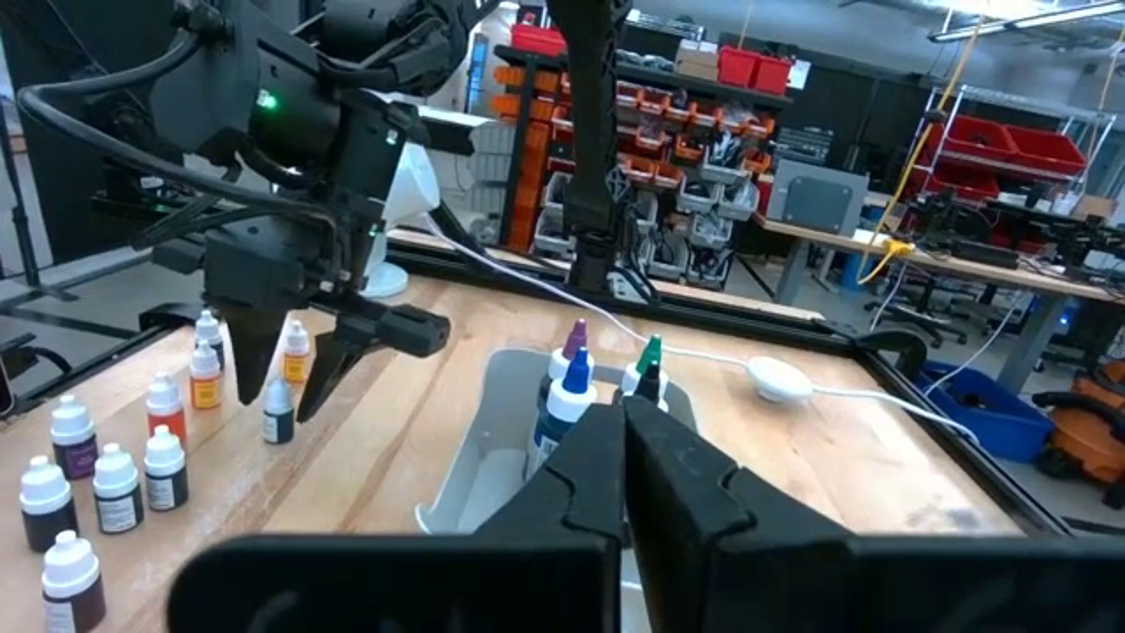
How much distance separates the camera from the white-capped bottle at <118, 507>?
28.9 cm.

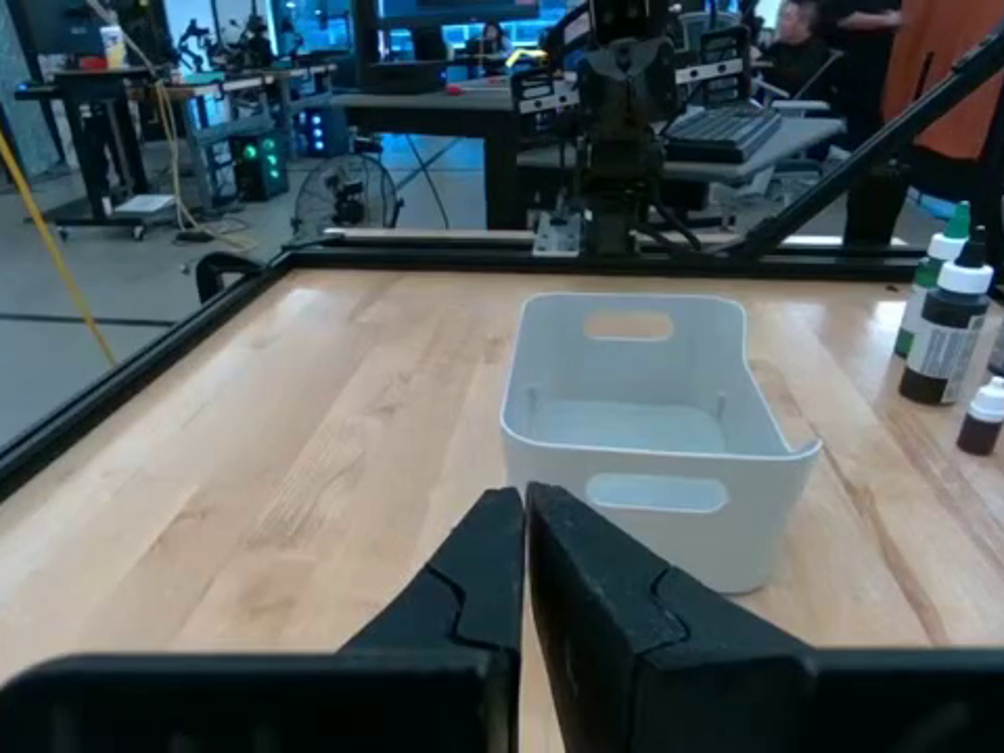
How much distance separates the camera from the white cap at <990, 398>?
40.6 cm.

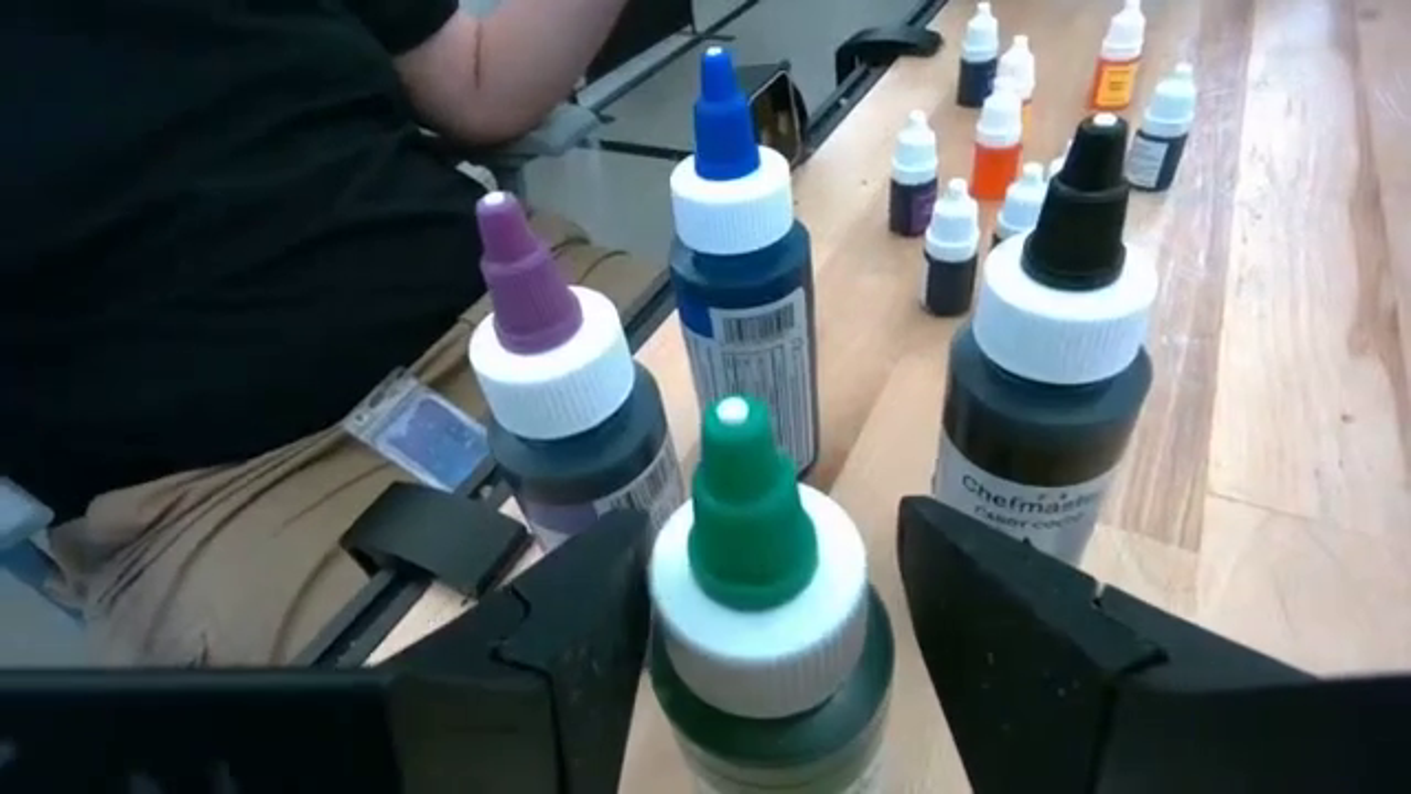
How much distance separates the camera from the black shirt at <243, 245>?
49.7 cm.

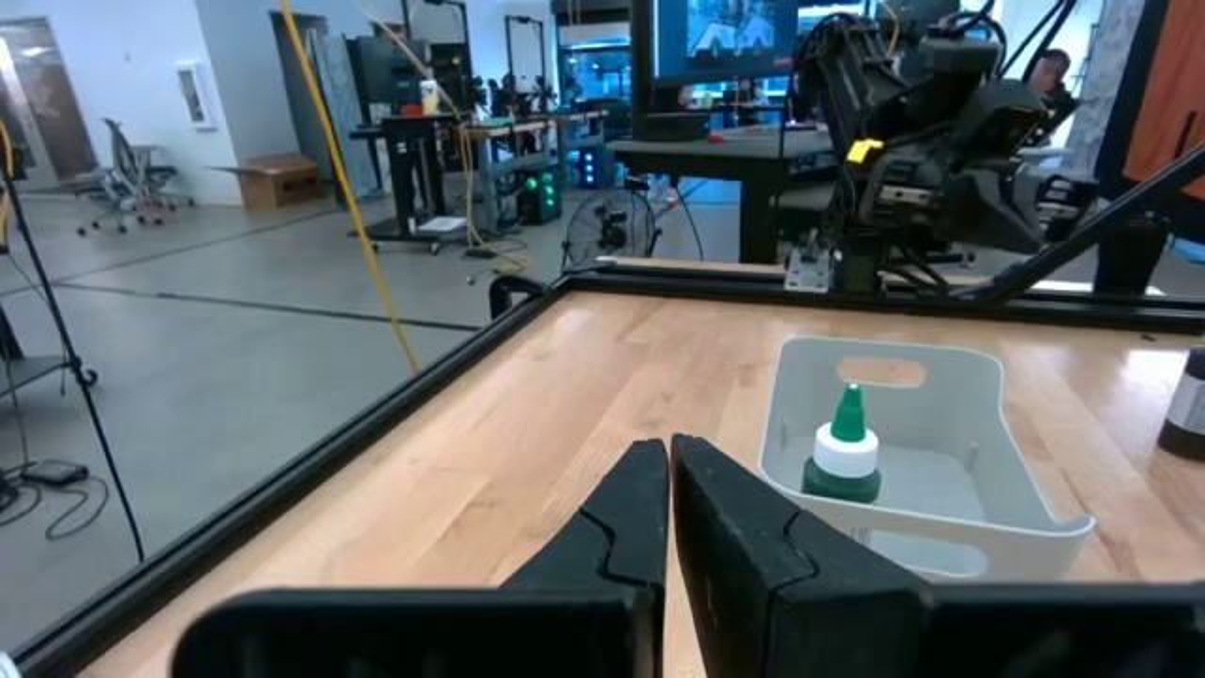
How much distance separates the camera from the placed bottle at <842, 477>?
27.9 cm.

